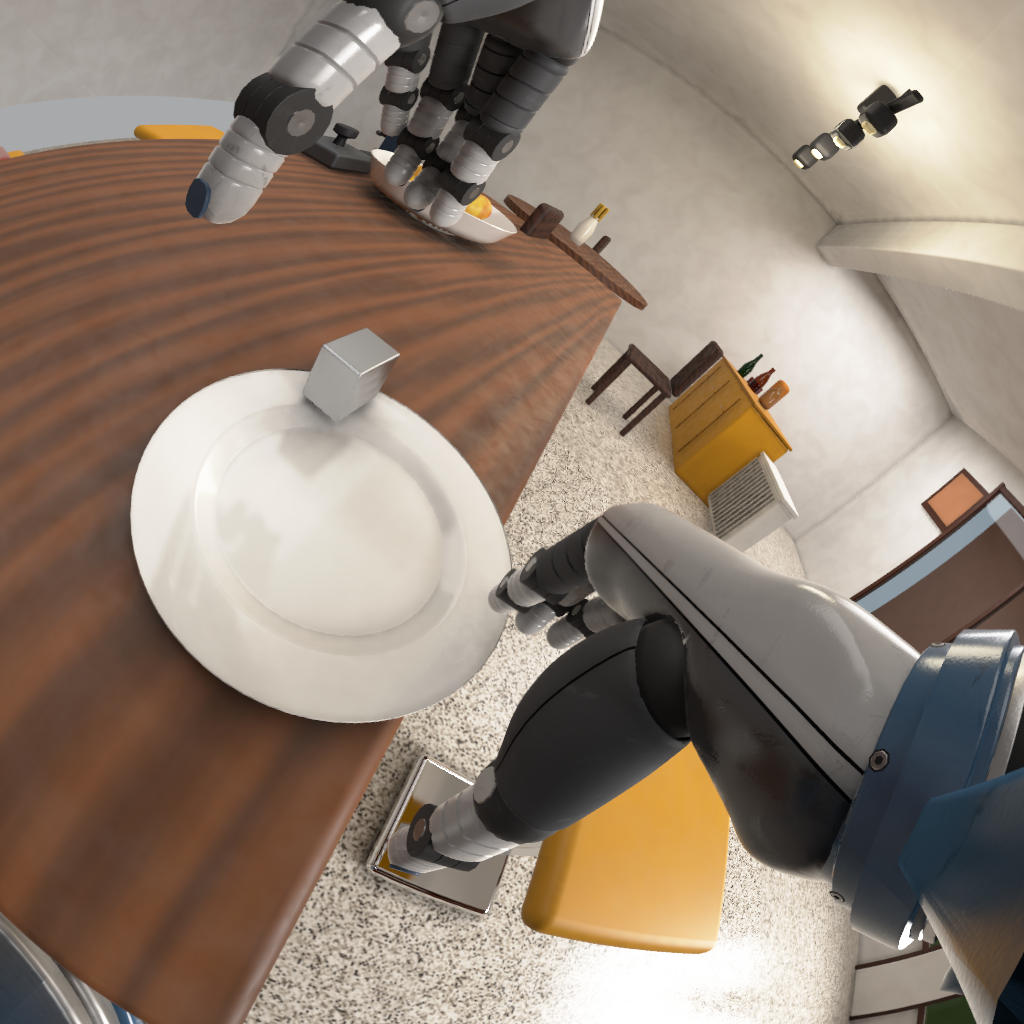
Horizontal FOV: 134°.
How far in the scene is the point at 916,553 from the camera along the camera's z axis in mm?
3255

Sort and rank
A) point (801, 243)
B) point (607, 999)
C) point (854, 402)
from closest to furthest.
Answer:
point (607, 999) < point (801, 243) < point (854, 402)

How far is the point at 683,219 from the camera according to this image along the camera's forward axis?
3.714 metres

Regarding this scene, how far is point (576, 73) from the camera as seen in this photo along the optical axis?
301.0cm

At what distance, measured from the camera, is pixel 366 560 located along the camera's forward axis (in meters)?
0.282

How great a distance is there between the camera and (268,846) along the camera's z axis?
146 mm

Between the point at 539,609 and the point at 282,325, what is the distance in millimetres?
361

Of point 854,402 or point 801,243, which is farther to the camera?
point 854,402

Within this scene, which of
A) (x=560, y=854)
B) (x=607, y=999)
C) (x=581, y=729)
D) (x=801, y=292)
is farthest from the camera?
(x=801, y=292)

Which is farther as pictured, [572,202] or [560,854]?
[572,202]

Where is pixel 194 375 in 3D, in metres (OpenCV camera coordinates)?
(-0.251, -0.108, 0.271)

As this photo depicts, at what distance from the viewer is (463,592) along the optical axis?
305 millimetres

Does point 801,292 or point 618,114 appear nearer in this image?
point 618,114

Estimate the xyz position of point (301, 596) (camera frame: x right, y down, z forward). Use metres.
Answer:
(-0.126, 0.050, 0.238)

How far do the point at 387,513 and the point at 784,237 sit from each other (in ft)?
17.264

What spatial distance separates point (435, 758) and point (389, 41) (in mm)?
1205

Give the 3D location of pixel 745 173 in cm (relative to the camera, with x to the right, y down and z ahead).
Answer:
(246.6, -357.5, 318.4)

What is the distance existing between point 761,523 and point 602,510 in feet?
4.135

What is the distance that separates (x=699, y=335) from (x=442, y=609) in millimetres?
5073

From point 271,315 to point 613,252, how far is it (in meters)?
4.827

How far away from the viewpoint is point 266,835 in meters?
0.149

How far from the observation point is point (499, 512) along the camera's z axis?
407mm

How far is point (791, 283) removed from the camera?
12.092ft
